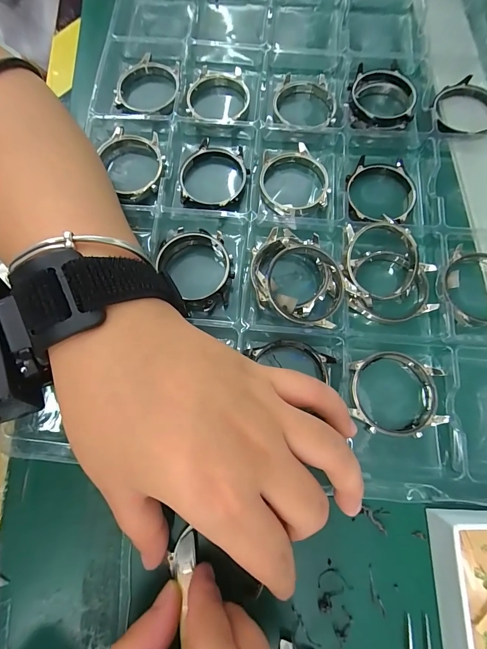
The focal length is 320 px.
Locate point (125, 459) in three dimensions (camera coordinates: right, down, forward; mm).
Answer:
(-41, 47, 111)

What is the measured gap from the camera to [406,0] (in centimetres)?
25.9

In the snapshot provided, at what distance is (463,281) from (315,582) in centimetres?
19.3

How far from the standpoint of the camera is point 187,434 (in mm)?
113

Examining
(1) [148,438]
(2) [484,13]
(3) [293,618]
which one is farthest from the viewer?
(2) [484,13]

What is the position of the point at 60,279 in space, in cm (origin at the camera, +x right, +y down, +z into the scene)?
(-6.9, -1.7, 11.9)

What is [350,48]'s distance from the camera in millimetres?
234

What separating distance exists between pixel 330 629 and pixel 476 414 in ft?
0.442

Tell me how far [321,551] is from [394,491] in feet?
0.163

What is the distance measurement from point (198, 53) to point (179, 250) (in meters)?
0.164

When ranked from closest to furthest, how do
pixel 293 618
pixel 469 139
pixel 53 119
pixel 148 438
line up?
1. pixel 148 438
2. pixel 293 618
3. pixel 53 119
4. pixel 469 139

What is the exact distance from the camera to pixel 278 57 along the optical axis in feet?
0.789

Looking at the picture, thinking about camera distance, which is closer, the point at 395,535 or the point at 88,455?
the point at 88,455

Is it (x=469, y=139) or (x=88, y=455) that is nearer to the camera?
(x=88, y=455)

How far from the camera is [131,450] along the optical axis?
0.363ft

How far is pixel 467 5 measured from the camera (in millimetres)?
256

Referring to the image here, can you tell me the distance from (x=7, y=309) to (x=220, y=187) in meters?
0.151

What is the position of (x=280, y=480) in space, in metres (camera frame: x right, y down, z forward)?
(0.014, 0.060, 0.121)

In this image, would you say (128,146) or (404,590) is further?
(128,146)

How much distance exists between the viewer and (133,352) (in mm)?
121

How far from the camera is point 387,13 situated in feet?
0.875

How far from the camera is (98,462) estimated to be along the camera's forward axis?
117mm
